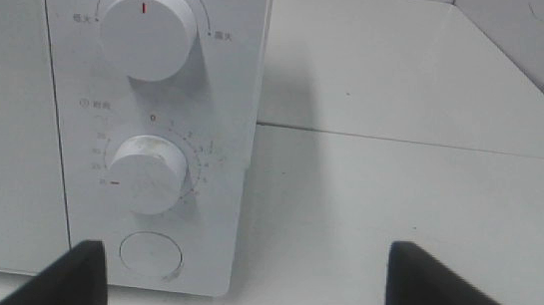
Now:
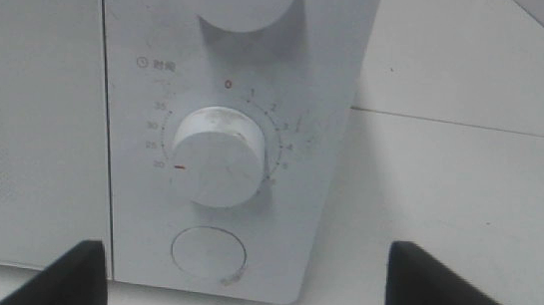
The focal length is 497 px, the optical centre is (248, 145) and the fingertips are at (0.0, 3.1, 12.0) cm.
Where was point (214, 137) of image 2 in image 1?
[140, 159]
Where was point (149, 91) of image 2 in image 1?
[91, 124]
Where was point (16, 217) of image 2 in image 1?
out of view
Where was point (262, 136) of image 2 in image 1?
[182, 157]
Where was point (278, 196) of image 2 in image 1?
[202, 205]
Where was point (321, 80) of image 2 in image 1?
[224, 112]
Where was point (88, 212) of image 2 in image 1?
[49, 223]
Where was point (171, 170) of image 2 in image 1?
[108, 186]
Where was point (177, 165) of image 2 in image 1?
[112, 182]
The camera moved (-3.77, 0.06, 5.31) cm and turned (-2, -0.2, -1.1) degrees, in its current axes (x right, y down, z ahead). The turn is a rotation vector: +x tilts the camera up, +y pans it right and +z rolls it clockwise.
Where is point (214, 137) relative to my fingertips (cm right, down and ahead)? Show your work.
Match in image 1: (140, 159)
Lens distortion: small
With the camera's turn undone = (140, 159) rotated by (2, 0.2, 1.1) degrees = (142, 140)
Shift in x = 142 - 214 = -72 px
Pixels from centre = 142 - 248 = -106 px
Depth = (focal length * move right - pixels from centre * move ahead) / shift = (497 * (-3.77) - (-106) * 5.31) / (-72) = (-1873.69 - (-562.86)) / (-72) = -1310.83 / (-72) = 18.2 cm
Right of the camera = (x - centre x) * depth / focal length = (214 - 248) * 18.2 / 497 = -1.2 cm
Down from the camera = (y - centre y) * depth / focal length = (137 - 145) * 18.2 / 497 = -0.3 cm
From the fingertips = (right, down, depth) - fingertips = (-1.2, -0.3, 18.2) - (0.0, 3.1, 12.0) = (-1.2, -3.4, 6.2) cm
If I closed now, would that point be between the fingertips? no
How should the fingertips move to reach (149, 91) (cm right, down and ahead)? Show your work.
Match in image 1: (91, 124)
Lens distortion: small
With the camera's turn undone = (91, 124) rotated by (2, 0.2, 1.1) degrees = (93, 104)
Shift in x = 93 - 149 = -56 px
Pixels from centre = 93 - 248 = -155 px
Depth = (focal length * move right - pixels from centre * move ahead) / shift = (497 * (-3.77) - (-155) * 5.31) / (-56) = (-1873.69 - (-823.05)) / (-56) = -1050.64 / (-56) = 18.8 cm
Right of the camera = (x - centre x) * depth / focal length = (149 - 248) * 18.8 / 497 = -3.7 cm
Down from the camera = (y - centre y) * depth / focal length = (91 - 145) * 18.8 / 497 = -2.0 cm
From the fingertips = (right, down, depth) - fingertips = (-3.7, -2.0, 18.8) - (0.0, 3.1, 12.0) = (-3.7, -5.1, 6.8) cm
If I closed now, would that point be between the fingertips? no
